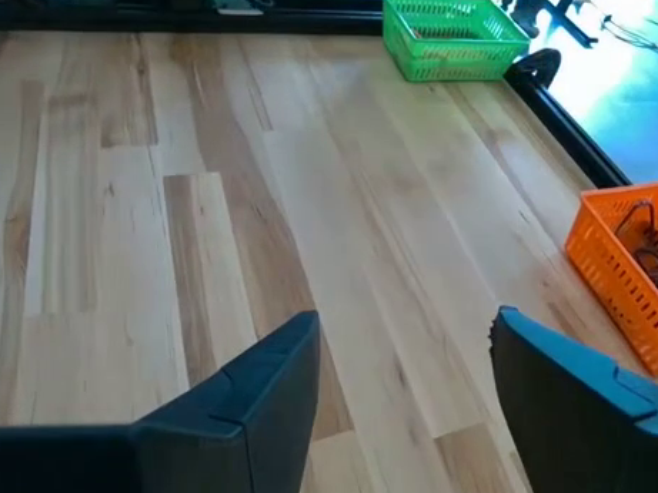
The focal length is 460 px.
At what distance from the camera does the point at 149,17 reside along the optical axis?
1.637 feet

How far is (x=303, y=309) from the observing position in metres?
0.321

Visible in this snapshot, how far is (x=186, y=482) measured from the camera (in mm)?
42

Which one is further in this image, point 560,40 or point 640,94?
point 560,40

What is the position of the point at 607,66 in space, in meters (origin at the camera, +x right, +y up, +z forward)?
(1.622, 1.052, 2.560)

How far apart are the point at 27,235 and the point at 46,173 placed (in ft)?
0.201

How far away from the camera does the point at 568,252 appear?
38.1 cm

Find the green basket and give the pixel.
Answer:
(451,33)

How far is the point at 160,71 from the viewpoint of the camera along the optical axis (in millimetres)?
467

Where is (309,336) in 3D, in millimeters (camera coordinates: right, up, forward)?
(-3, -17, 87)

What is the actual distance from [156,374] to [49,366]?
5.8cm

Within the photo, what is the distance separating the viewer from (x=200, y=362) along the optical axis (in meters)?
0.288

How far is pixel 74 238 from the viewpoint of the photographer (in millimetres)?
333

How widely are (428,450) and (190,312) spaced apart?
17.3 centimetres

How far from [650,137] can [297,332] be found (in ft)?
8.753

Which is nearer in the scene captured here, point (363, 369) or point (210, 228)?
point (363, 369)

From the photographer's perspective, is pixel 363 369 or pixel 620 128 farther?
pixel 620 128

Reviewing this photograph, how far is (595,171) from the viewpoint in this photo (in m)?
0.451
